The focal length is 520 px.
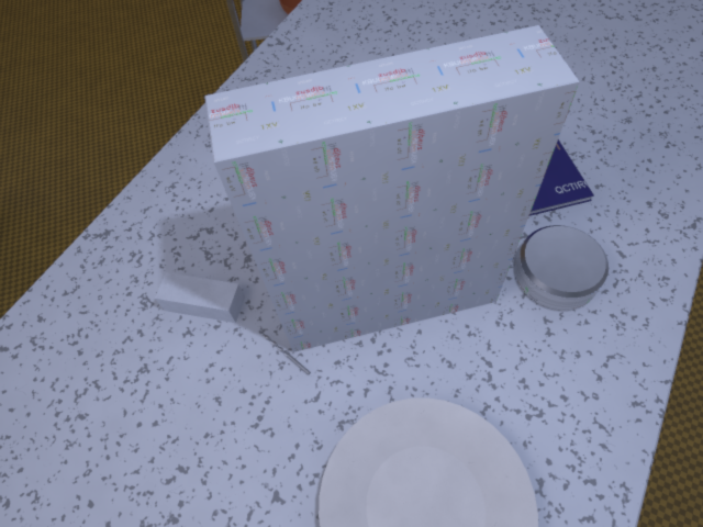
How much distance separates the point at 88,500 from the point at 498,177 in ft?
1.44

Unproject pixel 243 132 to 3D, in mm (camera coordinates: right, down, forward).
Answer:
(-61, -74, 295)

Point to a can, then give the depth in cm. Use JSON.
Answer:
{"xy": [560, 267], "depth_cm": 51.3}

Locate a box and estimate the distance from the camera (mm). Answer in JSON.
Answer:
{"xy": [391, 179], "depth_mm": 333}

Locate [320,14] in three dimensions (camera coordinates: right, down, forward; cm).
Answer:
(-4.8, -38.5, 81.0)

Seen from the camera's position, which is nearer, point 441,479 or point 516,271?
point 441,479

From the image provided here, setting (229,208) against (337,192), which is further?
(229,208)

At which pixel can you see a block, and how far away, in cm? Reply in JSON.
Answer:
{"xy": [200, 296], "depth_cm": 52.8}

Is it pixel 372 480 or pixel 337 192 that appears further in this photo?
pixel 372 480

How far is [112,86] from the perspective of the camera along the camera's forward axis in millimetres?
1966

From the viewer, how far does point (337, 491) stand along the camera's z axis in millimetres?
437

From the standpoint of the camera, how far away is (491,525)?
426 millimetres

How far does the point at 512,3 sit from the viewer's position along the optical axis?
0.79 m

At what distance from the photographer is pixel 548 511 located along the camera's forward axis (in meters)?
0.43

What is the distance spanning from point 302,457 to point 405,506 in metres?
0.10

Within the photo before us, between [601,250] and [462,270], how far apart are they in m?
0.16

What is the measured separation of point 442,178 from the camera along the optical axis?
0.34 metres

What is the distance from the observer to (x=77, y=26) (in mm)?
2178

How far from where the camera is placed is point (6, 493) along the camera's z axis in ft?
1.54

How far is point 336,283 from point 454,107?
183 millimetres
